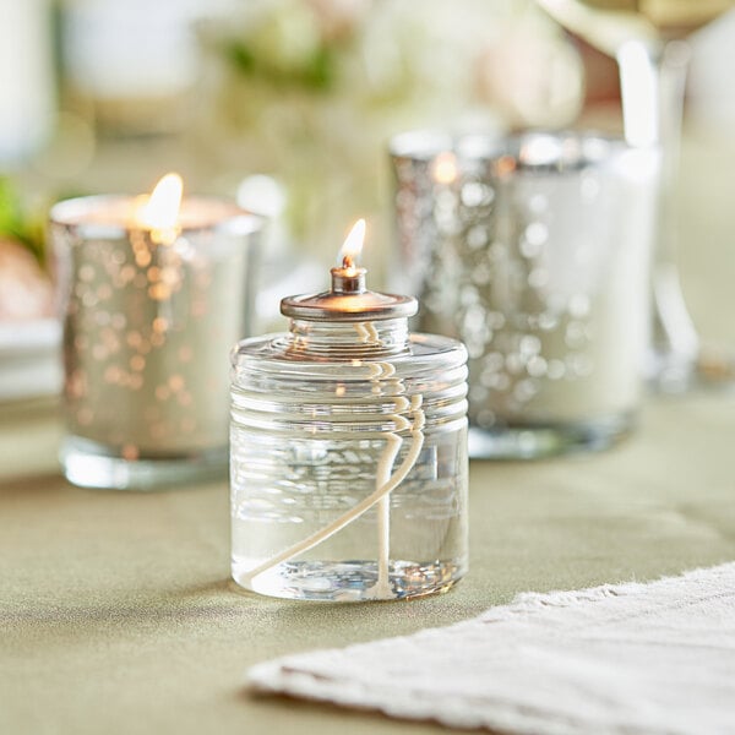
Input: Which thing is bigger actually, the flame at (162,210) or the lit votive candle at (151,331)?
Output: The lit votive candle.
Input: Guess the length of the metal lid. Use mm.
Output: 29 mm.
Input: The tall silver candle holder at (533,277) width? Use mm.
Output: 63 mm.
Input: Which one is less deep in the scene, the metal lid or the flame at (162,210)?
Output: The metal lid.
Input: So how far is the metal lid at (348,300) from the flame at (162,210)? Use mm.
Output: 114 mm.
